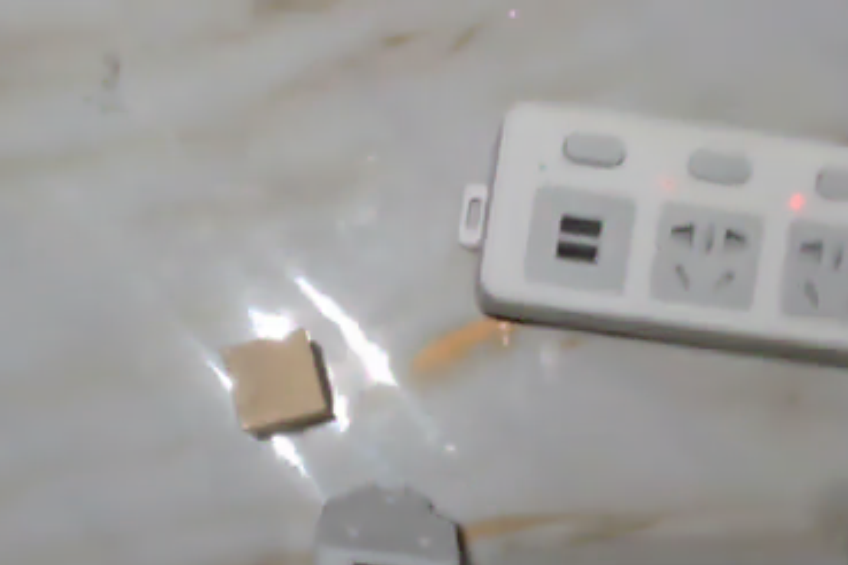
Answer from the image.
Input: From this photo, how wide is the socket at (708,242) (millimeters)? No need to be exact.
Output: 32
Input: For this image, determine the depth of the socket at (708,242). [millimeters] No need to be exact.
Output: 346
